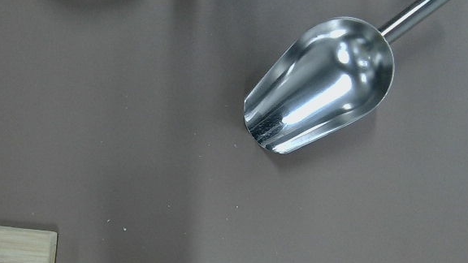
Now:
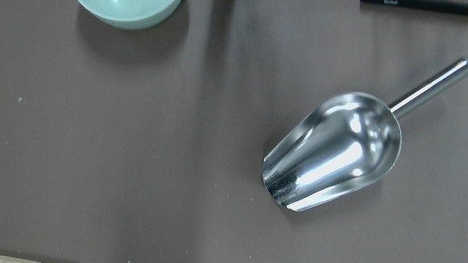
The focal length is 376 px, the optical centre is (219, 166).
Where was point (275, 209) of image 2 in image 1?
[261, 154]
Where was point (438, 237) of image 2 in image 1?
[438, 172]
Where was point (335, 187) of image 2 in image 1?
[324, 125]
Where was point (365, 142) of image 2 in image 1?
[354, 73]
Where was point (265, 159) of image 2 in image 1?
[245, 100]
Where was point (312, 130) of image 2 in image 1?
[295, 64]
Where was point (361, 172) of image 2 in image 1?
[351, 106]
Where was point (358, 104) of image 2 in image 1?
[345, 30]
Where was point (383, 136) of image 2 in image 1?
[374, 65]
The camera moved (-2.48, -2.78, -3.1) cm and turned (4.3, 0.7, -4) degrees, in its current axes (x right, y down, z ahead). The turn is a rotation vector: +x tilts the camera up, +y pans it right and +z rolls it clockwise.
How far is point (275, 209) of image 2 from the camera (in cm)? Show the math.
In image 1: (261, 154)
Lens distortion: small
Without the rotation = (261, 154) rotated by (-4.3, -0.7, 4) degrees = (256, 185)
Disparity in y = 185 - 209 = -24 px
Pixels from centre = 185 - 166 = 19 px
Depth = (focal length × move down - pixels from centre × move ahead) / disparity = (376 × (-2.78) - 19 × (-3.1)) / (-24) = (-1045.28 - (-58.9)) / (-24) = -986.38 / (-24) = 41.1 cm
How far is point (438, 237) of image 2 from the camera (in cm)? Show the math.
In image 1: (438, 172)
Lens distortion: small
Without the rotation = (438, 172) rotated by (-4.3, -0.7, 4) degrees = (431, 215)
Disparity in y = 215 - 237 = -22 px
Pixels from centre = 215 - 166 = 49 px
Depth = (focal length × move down - pixels from centre × move ahead) / disparity = (376 × (-2.78) - 49 × (-3.1)) / (-22) = (-1045.28 - (-151.9)) / (-22) = -893.38 / (-22) = 40.6 cm
